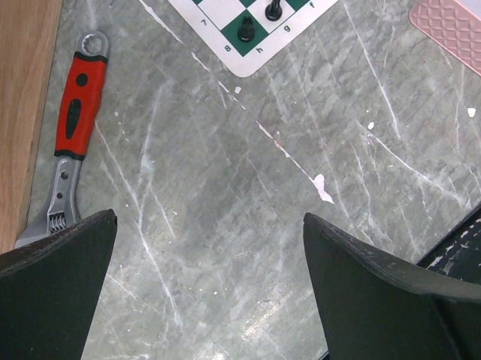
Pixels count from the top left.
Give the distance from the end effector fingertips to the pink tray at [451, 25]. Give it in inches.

Approximately 12.9 inches.

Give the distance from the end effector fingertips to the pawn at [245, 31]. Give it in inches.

Approximately 10.0 inches.

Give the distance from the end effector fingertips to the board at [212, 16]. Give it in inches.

Approximately 10.6 inches.

